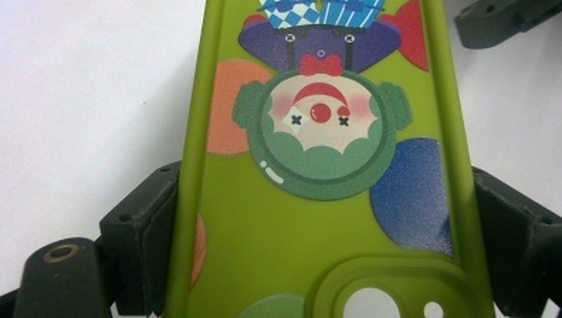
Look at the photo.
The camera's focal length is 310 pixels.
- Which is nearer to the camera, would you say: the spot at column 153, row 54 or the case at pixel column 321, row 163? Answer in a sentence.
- It looks like the case at pixel column 321, row 163 is nearer.
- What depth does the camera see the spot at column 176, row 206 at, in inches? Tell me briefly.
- 2.9 inches, roughly.
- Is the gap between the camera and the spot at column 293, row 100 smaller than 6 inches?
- Yep.
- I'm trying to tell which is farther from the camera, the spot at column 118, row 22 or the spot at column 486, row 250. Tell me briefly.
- Looks like the spot at column 118, row 22.
